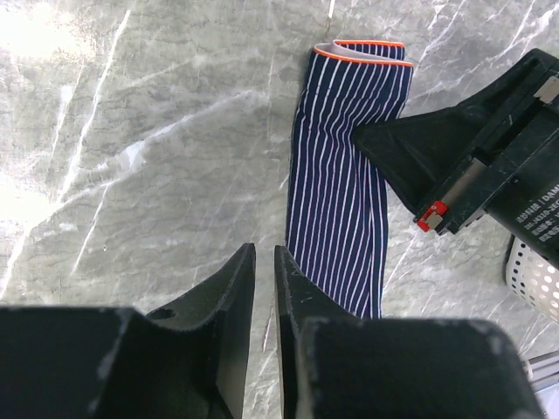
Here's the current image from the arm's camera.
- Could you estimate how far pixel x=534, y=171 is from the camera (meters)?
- 0.160 m
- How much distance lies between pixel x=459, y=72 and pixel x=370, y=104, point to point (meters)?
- 0.115 m
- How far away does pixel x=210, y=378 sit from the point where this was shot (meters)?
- 0.062 m
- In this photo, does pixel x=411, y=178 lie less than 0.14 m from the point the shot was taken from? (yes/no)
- no
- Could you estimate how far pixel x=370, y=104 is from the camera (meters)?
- 0.235 m
